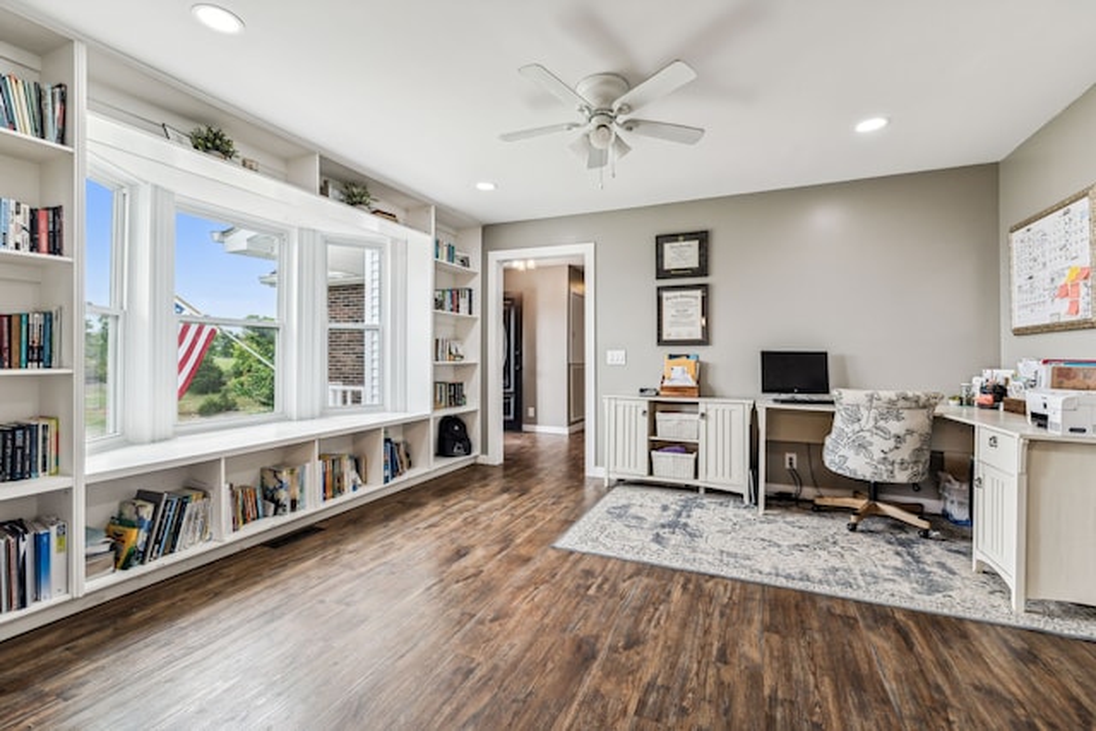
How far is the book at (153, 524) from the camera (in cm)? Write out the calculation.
Endpoints: (150, 489), (143, 564)
Physical size ~ 35.5 cm
Size in pixels = sqrt((150 - 143)**2 + (564 - 489)**2) = 75 px
Focal length ~ 500 px
Distance = focal length * physical size / size in pixels = 500 * 35.5 / 75 = 236.7 cm
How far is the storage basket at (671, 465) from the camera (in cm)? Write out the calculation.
Endpoints: (651, 463), (696, 467)
Physical size ~ 35.4 cm
Size in pixels = sqrt((696 - 651)**2 + (467 - 463)**2) = 45 px
Distance = focal length * physical size / size in pixels = 500 * 35.4 / 45 = 393.3 cm
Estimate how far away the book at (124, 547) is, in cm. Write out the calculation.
Endpoints: (123, 520), (119, 570)
Physical size ~ 22.5 cm
Size in pixels = sqrt((123 - 119)**2 + (570 - 520)**2) = 50 px
Distance = focal length * physical size / size in pixels = 500 * 22.5 / 50 = 225.0 cm
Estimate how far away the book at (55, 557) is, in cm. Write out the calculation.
Endpoints: (55, 517), (55, 596)
Physical size ~ 31.8 cm
Size in pixels = 596 - 517 = 79 px
Distance = focal length * physical size / size in pixels = 500 * 31.8 / 79 = 201.3 cm
